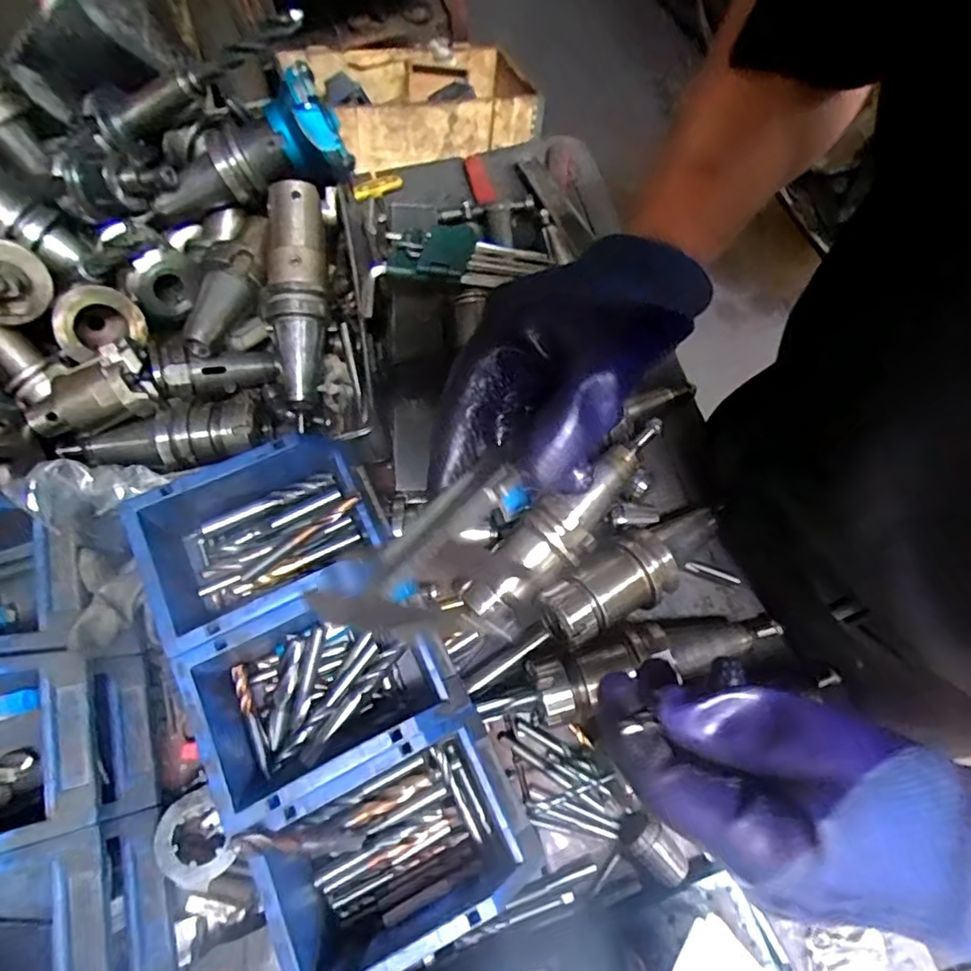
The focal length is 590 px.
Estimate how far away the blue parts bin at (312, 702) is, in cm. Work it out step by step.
Endpoints: (204, 767), (439, 645)
True size ≈ 17.3 cm
Size in pixels = √((439 − 204)² + (767 − 645)²) = 265 px
Distance = focal length × true size ÷ size in pixels = 590 × 17.3 ÷ 265 = 38.5 cm
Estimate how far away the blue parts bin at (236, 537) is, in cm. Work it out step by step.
Endpoints: (142, 583), (365, 485)
True size ≈ 16.7 cm
Size in pixels = √((365 − 142)² + (583 − 485)²) = 244 px
Distance = focal length × true size ÷ size in pixels = 590 × 16.7 ÷ 244 = 40.4 cm
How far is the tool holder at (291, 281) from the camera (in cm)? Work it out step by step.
Endpoints: (295, 179), (295, 406)
True size ≈ 18.9 cm
Size in pixels = 406 − 179 = 227 px
Distance = focal length × true size ÷ size in pixels = 590 × 18.9 ÷ 227 = 49.1 cm
